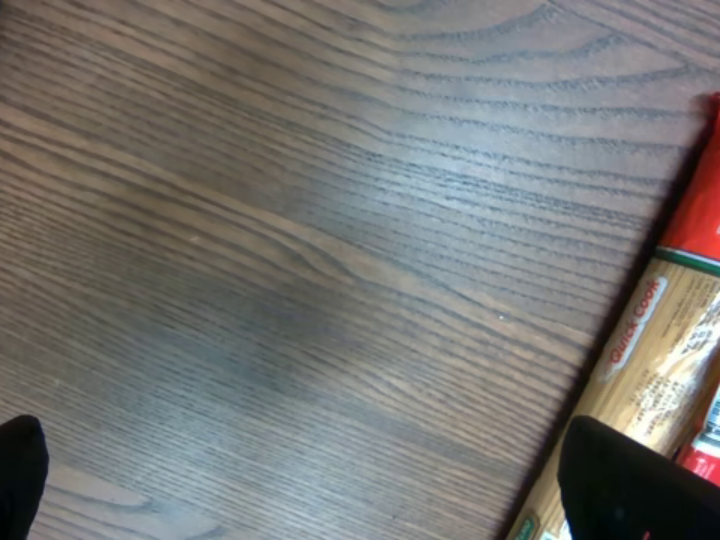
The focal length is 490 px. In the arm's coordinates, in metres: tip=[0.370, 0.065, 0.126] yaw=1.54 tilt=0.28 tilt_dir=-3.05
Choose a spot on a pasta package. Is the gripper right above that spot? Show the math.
Pasta package: pixel (705, 279)
Spot straight below the gripper: (304, 293)
Offset right in the image ≈ 0.162 m
Offset up in the image ≈ 0.015 m
Image right, in the arm's axes = (cos(yaw), sin(yaw)) = (cos(1.54), sin(1.54)) = (0.031, 1.000)
Image up, in the arm's axes = (-sin(yaw), cos(yaw)) = (-1.000, 0.031)
Move = offset right × image right + offset up × image up = 0.162 × (0.031, 1.000) + 0.015 × (-1.000, 0.031) = (-0.010, 0.162) m
Target = tip + move = (0.370, 0.065) + (-0.010, 0.162) = (0.360, 0.227) m
Length of the move = √((-0.010)² + 0.162²) = 0.162 m
Lined up (within 0.02 m)? 0.162 ≥ 0.02, so no
